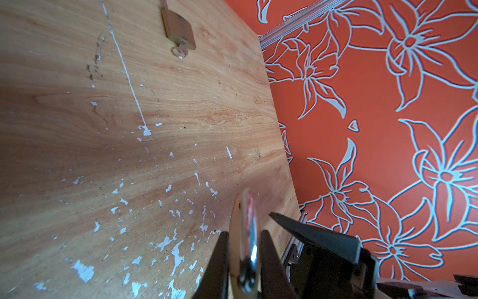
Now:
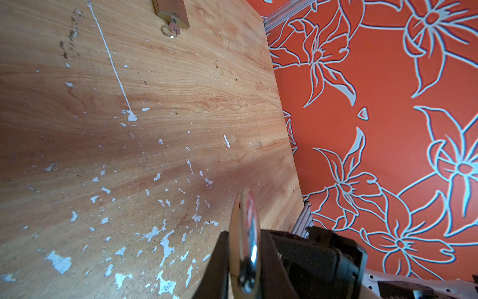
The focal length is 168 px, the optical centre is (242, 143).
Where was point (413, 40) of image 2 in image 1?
[395, 60]
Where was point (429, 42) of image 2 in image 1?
[409, 63]
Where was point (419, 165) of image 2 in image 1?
[406, 174]
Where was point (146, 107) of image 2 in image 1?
[159, 123]
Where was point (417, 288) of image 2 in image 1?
[410, 287]
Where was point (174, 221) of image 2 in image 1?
[184, 230]
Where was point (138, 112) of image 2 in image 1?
[152, 127]
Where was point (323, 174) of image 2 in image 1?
[317, 183]
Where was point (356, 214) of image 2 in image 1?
[350, 221]
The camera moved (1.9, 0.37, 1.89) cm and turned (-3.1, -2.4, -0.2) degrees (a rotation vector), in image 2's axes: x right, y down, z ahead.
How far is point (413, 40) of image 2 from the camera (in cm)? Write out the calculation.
In image 1: (395, 60)
Lens distortion: small, but non-square pixels can throw off triangulation
Depth ≈ 49.7 cm
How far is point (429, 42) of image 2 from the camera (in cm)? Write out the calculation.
In image 1: (409, 63)
Lens distortion: small, but non-square pixels can throw off triangulation
Depth ≈ 47.9 cm
